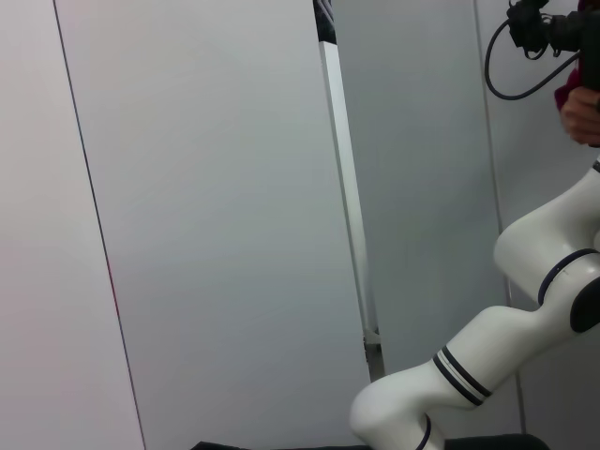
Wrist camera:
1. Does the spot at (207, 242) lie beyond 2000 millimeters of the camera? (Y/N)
N
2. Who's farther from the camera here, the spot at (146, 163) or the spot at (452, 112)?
spot at (452, 112)
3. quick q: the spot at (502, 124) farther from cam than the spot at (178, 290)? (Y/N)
Y
